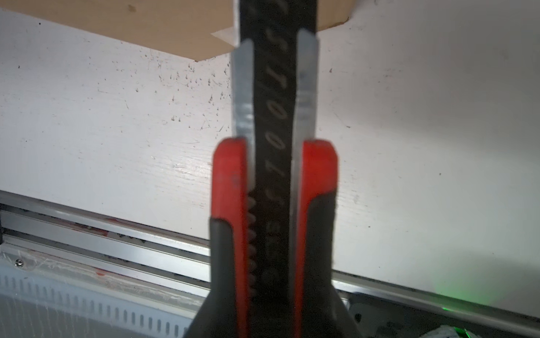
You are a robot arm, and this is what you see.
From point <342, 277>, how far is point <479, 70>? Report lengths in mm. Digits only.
208

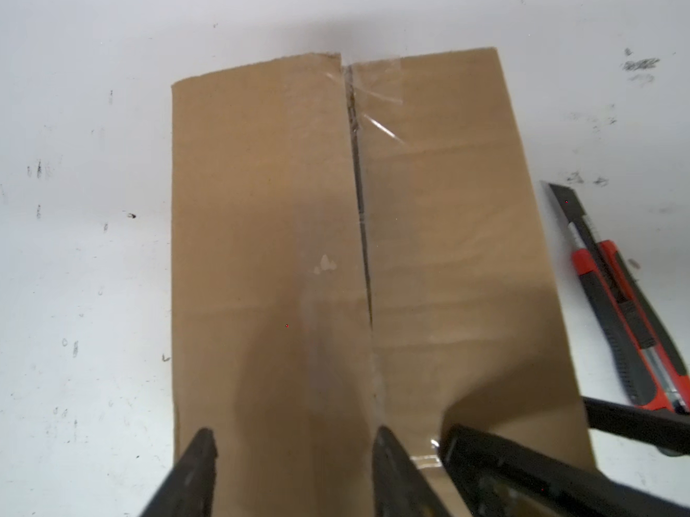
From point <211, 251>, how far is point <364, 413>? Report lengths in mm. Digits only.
71

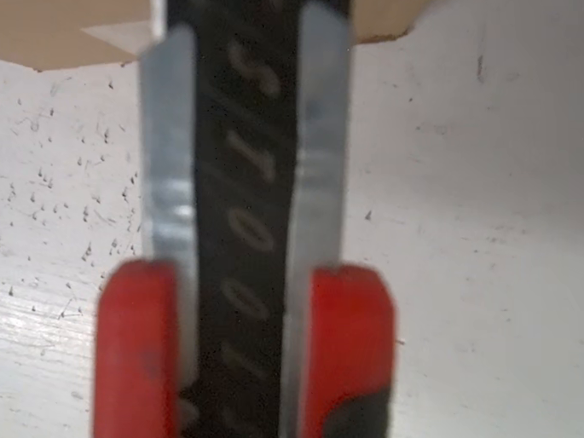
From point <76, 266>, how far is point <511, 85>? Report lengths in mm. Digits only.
171

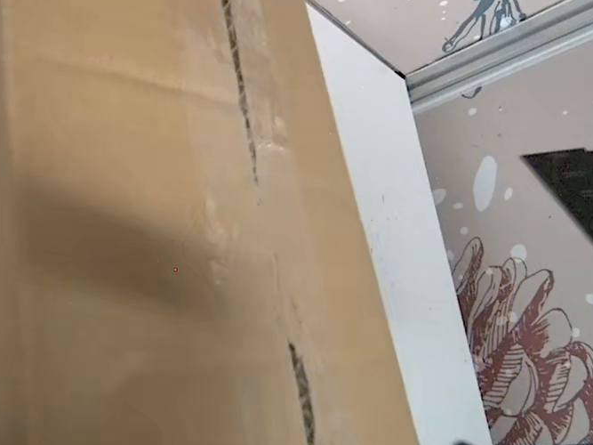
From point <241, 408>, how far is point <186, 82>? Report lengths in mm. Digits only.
70

